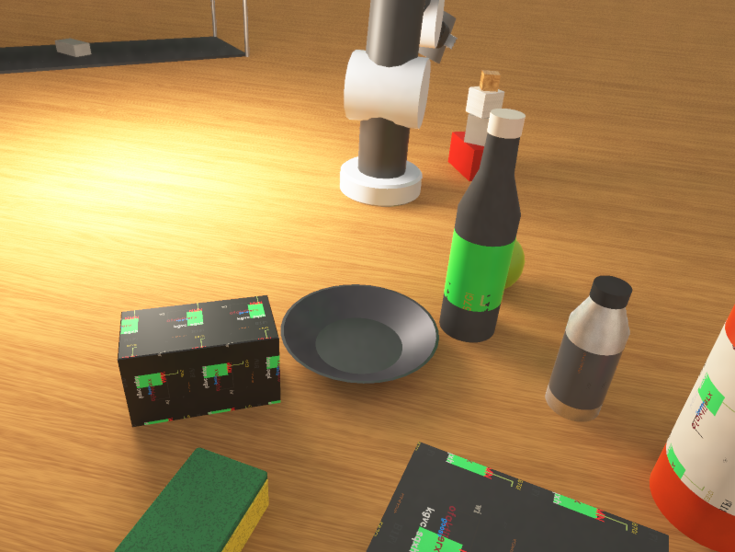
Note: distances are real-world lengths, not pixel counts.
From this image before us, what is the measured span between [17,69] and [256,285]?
41.69 inches

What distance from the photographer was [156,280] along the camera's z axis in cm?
66.5

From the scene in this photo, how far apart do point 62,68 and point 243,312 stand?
118.8 centimetres

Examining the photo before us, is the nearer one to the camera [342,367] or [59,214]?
[342,367]

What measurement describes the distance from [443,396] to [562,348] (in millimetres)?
115

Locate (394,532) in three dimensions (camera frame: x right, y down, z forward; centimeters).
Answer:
(1.8, 17.1, 39.0)

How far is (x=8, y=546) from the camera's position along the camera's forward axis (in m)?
0.39

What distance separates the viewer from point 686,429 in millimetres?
416

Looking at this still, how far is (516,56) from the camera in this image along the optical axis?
5.980 ft

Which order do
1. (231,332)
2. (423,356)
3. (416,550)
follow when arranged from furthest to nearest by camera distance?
1. (423,356)
2. (231,332)
3. (416,550)

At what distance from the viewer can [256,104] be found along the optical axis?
1.24 metres

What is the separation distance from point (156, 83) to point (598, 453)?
1229 mm

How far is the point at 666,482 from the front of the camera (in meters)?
0.44

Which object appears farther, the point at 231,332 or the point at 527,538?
the point at 231,332

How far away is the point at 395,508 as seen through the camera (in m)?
0.41

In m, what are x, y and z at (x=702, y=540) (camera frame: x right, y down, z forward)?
(0.243, 0.191, 0.422)

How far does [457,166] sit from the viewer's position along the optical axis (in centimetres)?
99.6
